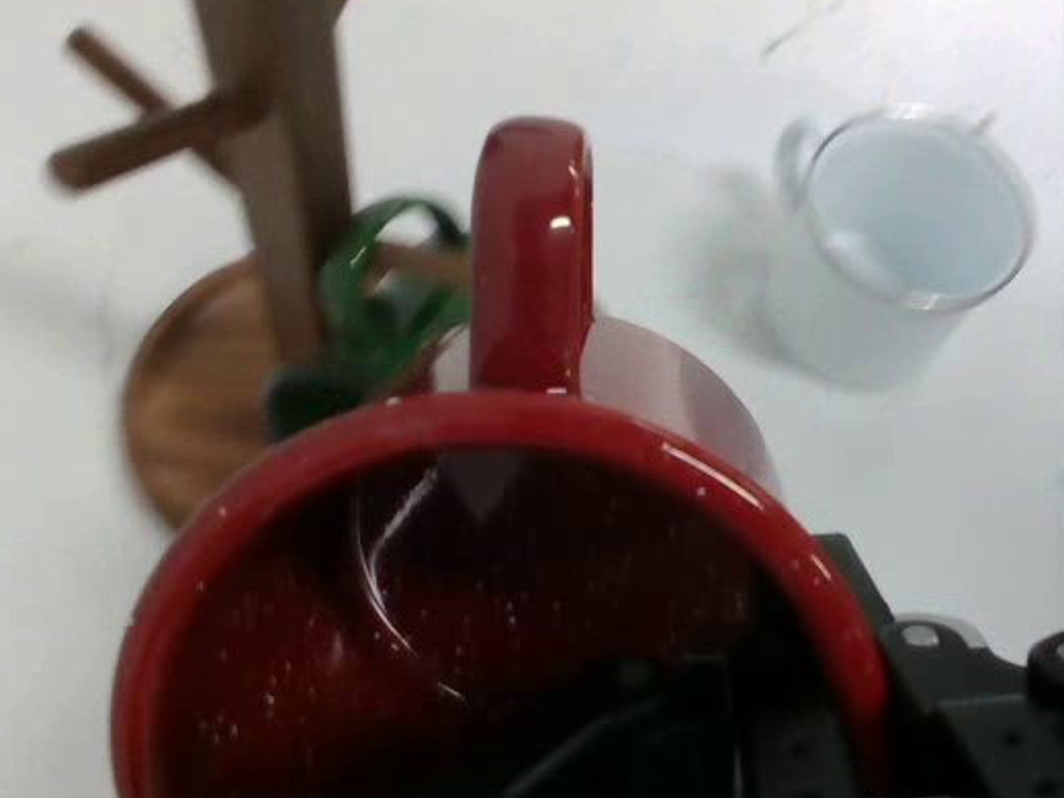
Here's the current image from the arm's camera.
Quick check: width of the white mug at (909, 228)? Just about 8.7 cm.
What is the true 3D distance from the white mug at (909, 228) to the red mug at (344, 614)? approx 35.5 cm
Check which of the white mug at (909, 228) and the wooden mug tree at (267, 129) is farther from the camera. That would be the white mug.
